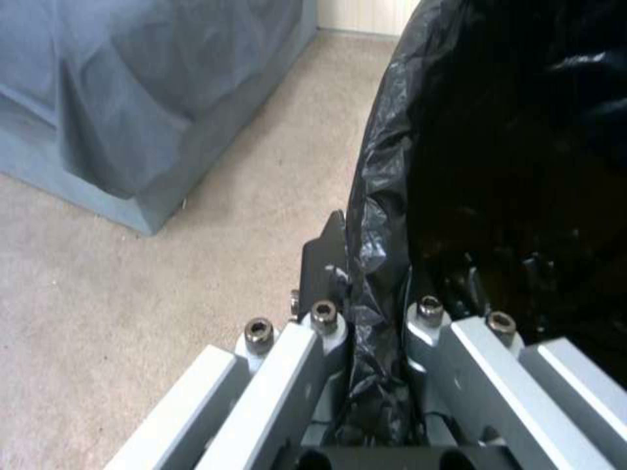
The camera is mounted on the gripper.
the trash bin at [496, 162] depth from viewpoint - 17.9 cm.
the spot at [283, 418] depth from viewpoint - 7.3 cm.
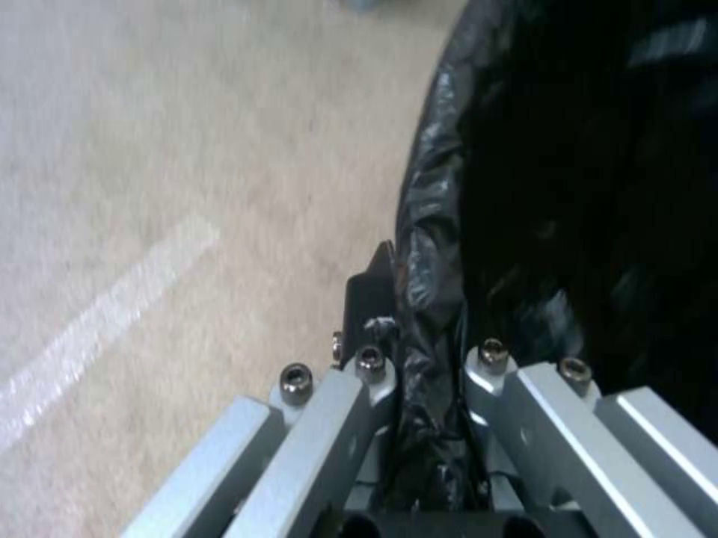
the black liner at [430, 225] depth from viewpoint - 11.1 cm.
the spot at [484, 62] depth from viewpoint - 11.9 cm.
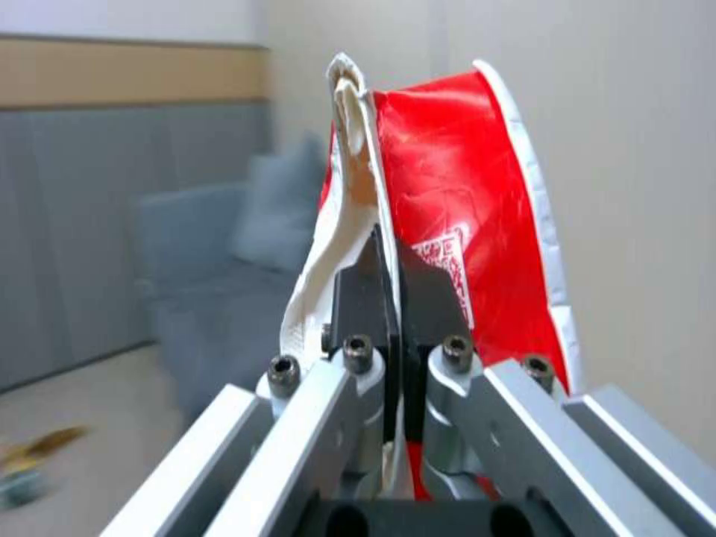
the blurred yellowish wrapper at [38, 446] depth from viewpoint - 117.8 cm.
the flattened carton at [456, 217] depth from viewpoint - 13.5 cm.
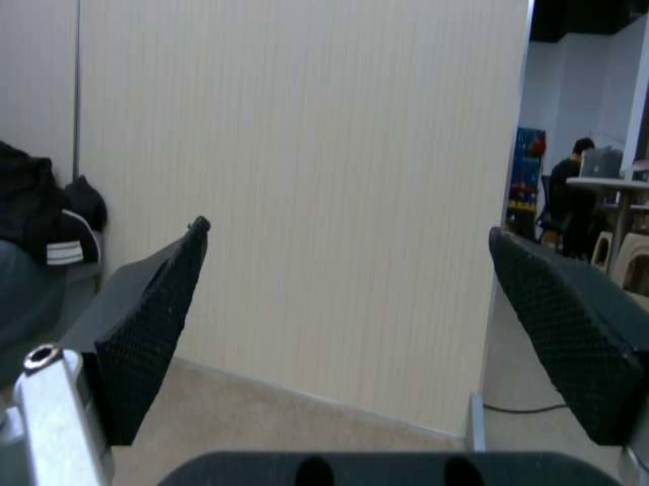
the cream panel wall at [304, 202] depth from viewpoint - 96.2 cm.
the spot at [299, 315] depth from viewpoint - 99.4 cm.
